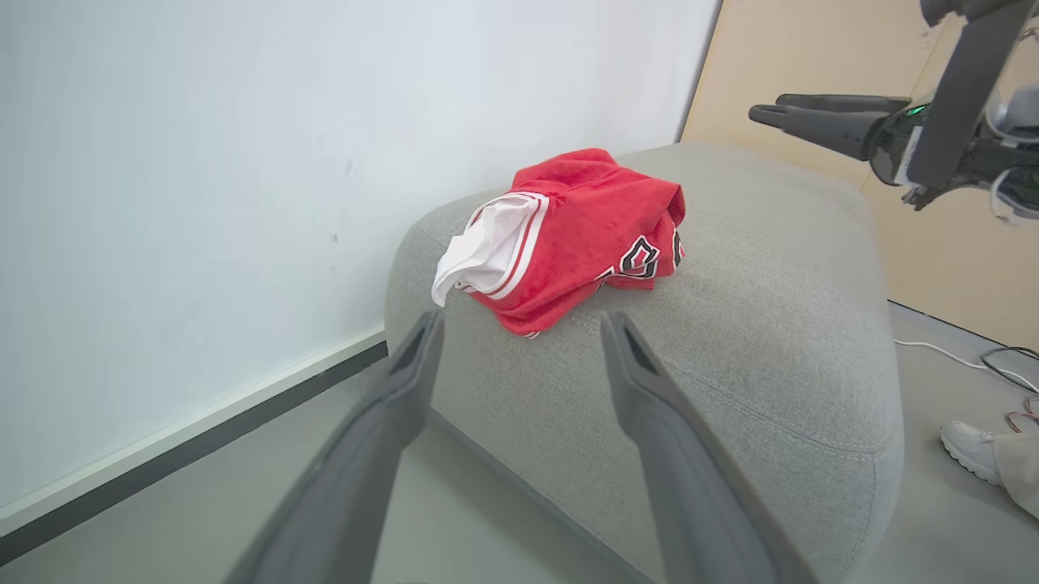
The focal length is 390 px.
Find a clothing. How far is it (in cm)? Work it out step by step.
Position in the image: (575, 234)
Opposite edges: (432, 291), (681, 191)
Apparent size = √((681 − 432)² + (291 − 191)²) = 268 px
True size ≈ 24.0 cm
Distance = focal length × true size ÷ apparent size = 390 × 24.0 ÷ 268 = 34.9 cm
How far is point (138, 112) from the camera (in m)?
0.324
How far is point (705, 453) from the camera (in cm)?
7.7
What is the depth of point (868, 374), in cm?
32.3
